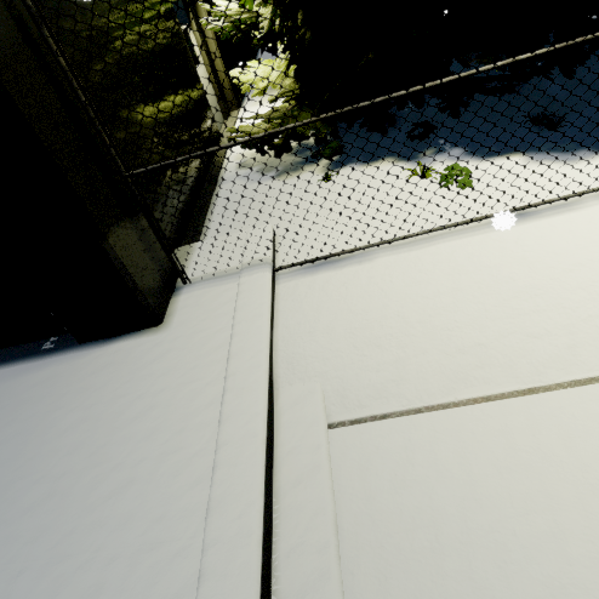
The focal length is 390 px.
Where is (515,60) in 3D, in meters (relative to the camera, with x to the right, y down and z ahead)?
(1.77, -1.94, 3.33)

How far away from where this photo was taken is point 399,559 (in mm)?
2088

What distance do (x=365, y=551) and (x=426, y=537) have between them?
360 mm

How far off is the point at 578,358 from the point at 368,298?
1707mm

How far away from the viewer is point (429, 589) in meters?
1.94

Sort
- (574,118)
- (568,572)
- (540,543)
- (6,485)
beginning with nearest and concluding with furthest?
(568,572) < (540,543) < (6,485) < (574,118)

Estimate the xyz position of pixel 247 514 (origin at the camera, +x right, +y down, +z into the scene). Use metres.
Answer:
(-0.31, 1.28, 2.21)

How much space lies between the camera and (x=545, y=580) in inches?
73.2

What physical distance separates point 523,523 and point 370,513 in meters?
0.85

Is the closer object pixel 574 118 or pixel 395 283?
pixel 395 283

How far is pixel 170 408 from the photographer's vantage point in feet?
10.0

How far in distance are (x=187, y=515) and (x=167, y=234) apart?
3.72m

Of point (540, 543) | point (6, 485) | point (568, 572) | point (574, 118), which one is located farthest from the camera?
point (574, 118)

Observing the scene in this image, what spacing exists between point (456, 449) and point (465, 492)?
290 mm

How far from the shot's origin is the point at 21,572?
2.30 m

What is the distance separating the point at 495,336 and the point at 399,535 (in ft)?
5.51

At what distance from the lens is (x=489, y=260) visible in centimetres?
371

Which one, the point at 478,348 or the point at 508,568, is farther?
the point at 478,348

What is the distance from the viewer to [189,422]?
9.53ft

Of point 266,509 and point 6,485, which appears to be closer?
point 266,509

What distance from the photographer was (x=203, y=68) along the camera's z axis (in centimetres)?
960

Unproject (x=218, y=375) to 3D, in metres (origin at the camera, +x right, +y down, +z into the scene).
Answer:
(-0.68, 0.64, 3.21)

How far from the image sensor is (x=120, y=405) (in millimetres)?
3239
